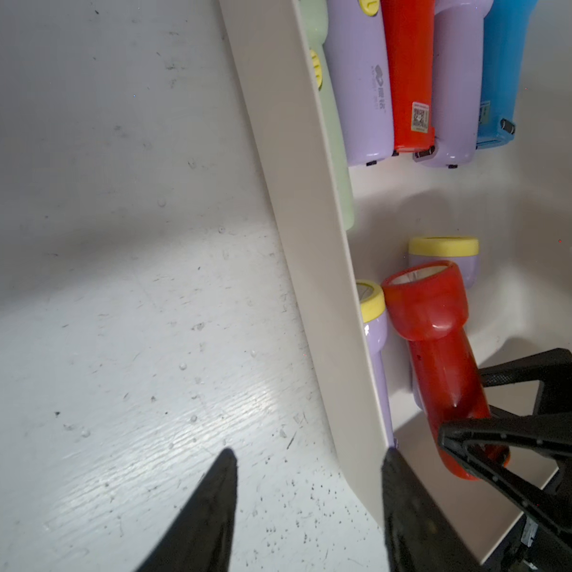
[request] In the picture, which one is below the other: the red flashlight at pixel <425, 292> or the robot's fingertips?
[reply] In the picture, the robot's fingertips are below the red flashlight at pixel <425, 292>.
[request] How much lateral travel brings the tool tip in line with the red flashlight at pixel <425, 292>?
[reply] Something like 68 millimetres to the right.
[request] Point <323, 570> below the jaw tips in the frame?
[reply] Yes.
